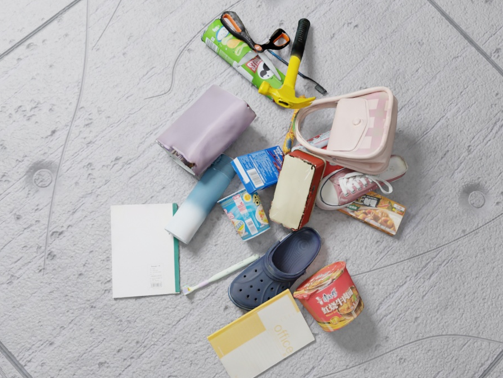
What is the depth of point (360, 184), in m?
1.144
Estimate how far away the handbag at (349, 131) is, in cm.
116.2
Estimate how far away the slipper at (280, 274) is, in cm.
115.7
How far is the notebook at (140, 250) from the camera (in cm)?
117.0
